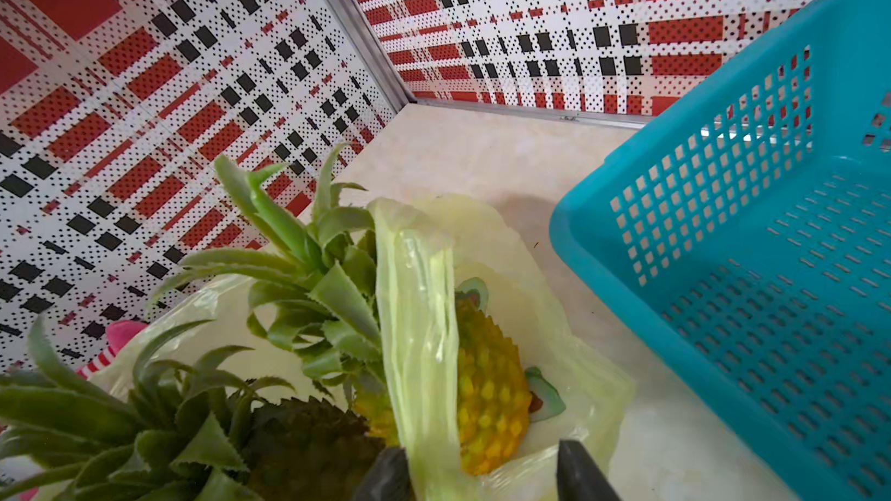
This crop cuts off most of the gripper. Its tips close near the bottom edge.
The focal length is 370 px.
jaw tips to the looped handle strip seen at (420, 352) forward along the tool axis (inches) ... 1
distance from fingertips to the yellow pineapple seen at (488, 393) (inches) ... 4
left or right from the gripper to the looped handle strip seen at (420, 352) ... left
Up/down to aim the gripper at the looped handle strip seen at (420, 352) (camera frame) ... up
